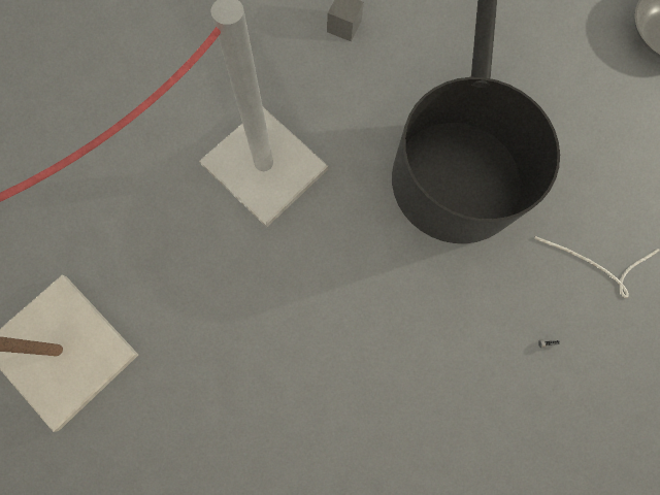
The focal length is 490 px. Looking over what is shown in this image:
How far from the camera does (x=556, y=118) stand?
0.644 meters

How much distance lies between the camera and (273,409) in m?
0.539

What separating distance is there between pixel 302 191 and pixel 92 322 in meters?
0.281

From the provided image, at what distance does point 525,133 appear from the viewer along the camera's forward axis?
1.900ft

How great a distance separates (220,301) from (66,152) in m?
0.275

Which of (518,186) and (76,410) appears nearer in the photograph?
(76,410)

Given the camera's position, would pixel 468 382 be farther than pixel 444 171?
No

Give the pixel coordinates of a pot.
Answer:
[474,152]

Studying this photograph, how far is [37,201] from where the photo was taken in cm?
59.4

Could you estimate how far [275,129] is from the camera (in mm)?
611

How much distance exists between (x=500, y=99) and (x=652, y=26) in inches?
12.04

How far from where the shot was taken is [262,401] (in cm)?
54.1

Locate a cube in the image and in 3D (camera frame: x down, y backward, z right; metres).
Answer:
(344,18), at (-0.296, -0.632, 0.019)

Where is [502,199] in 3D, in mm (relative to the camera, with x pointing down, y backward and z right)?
(-60, -607, 214)

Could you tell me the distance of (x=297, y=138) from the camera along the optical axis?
0.609 metres

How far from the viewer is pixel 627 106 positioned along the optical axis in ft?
2.136

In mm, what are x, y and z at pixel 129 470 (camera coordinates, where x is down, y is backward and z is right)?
(237, -520, -213)

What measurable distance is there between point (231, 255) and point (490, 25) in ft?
1.302
